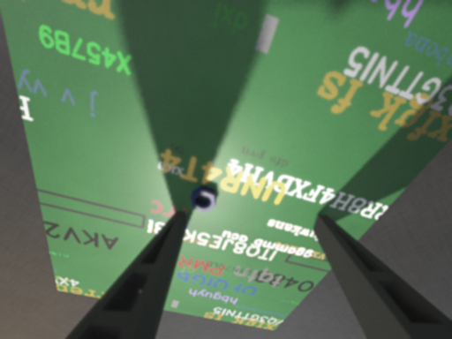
<question>Say whether the book at x=229, y=127 is less than 2.6 cm from the pincer tips.</question>
<answer>no</answer>
<question>How much more forward travel do the fingers need to be level with the surface at x=30, y=281? Use centimeters.</question>
<answer>about 1.1 cm</answer>
<question>How big is the sideways gap from the hand to the nut at x=200, y=203, and which way? Use centimeters.</question>
<answer>2.2 cm to the left</answer>
<question>Check whether the surface at x=21, y=290 lies right of the TCP.</question>
<answer>no</answer>
<question>How far is the fingertip position from the surface at x=335, y=290? Use centimeters.</question>
<answer>about 9.8 cm</answer>
